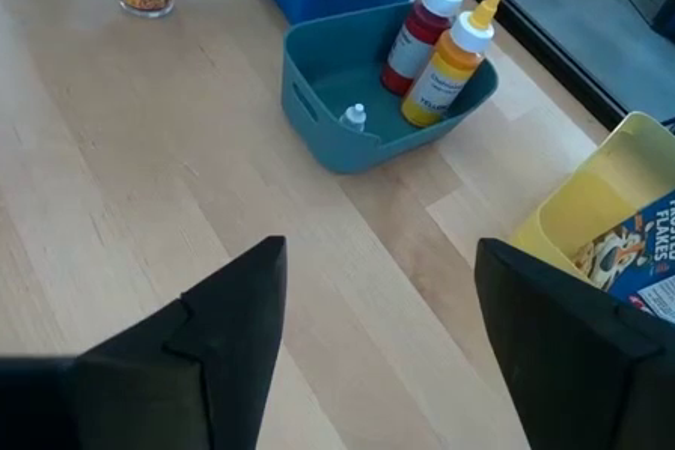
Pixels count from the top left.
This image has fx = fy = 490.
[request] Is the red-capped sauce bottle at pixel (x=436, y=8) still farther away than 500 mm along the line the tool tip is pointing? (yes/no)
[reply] no
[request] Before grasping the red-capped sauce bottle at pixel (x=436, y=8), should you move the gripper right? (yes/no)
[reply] yes
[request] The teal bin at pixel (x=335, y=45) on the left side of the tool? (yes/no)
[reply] yes
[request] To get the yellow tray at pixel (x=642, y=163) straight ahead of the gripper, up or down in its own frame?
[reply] down
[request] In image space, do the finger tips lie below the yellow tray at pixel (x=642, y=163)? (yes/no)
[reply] yes
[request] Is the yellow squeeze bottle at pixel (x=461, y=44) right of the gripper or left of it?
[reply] right
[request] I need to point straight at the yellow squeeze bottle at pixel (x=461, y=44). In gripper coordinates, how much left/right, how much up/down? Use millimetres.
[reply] right 71 mm; up 23 mm
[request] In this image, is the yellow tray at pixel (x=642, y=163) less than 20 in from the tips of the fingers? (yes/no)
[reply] yes
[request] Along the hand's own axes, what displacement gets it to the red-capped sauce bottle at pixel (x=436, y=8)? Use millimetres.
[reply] right 56 mm; up 45 mm; forward 273 mm
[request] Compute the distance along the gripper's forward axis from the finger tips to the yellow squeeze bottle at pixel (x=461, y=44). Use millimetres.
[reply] 251 mm
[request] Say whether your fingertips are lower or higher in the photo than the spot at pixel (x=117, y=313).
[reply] higher
